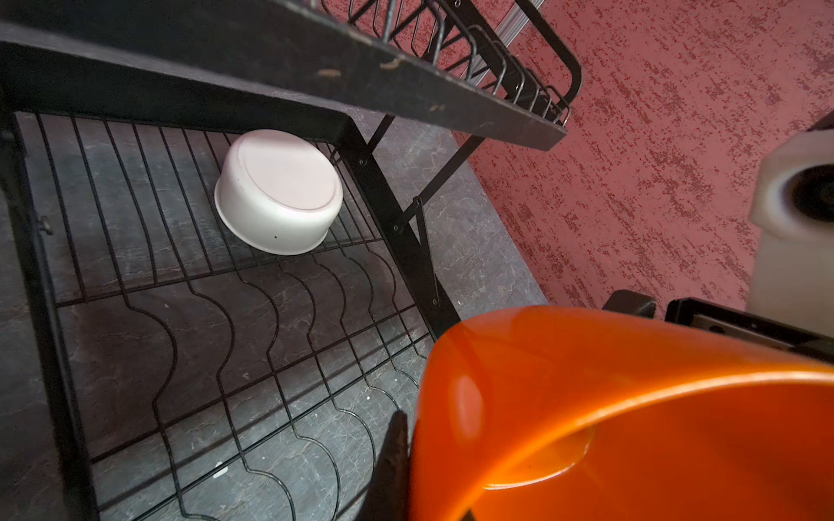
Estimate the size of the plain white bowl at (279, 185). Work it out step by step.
Actual span ≈ 10.8 cm
Edges: (258, 249), (299, 138)
Span in the image = √((299 - 258)² + (249 - 138)²) = 118 px
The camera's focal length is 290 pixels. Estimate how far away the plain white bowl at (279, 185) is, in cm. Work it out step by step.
Depth = focal length × actual span / span in the image = 290 × 10.8 / 118 = 26.5 cm
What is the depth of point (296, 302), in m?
0.270
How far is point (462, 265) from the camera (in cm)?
49.7
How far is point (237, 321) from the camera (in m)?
0.233
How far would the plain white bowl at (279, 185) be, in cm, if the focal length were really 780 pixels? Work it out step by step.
Depth = focal length × actual span / span in the image = 780 × 10.8 / 118 = 71.4 cm
